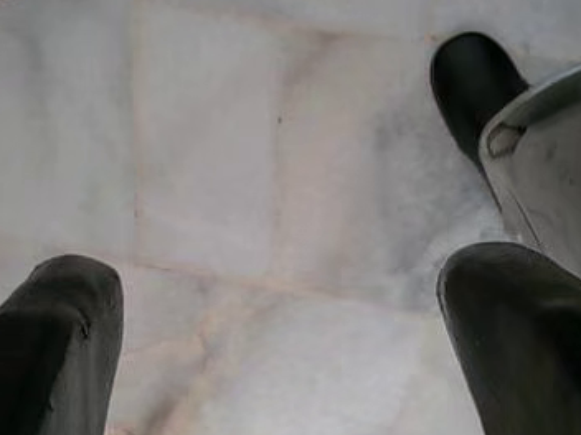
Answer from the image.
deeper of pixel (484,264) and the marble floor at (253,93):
The marble floor at (253,93).
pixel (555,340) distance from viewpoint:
7.4 cm.
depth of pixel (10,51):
66.8 cm.
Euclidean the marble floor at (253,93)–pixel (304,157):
7.8 cm.
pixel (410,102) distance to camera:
62.5 cm.
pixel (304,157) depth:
65.0 cm.
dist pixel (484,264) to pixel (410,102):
54.7 cm.
